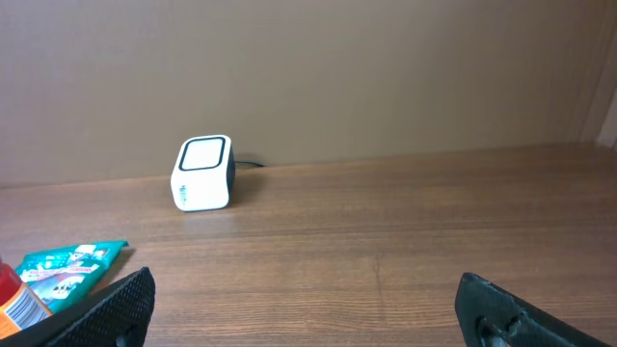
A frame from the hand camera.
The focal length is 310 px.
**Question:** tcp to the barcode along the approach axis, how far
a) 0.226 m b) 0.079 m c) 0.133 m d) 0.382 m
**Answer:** b

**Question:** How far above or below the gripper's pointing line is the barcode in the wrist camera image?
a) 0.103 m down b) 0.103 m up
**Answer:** a

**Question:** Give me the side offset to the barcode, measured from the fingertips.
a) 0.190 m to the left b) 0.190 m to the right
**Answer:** a

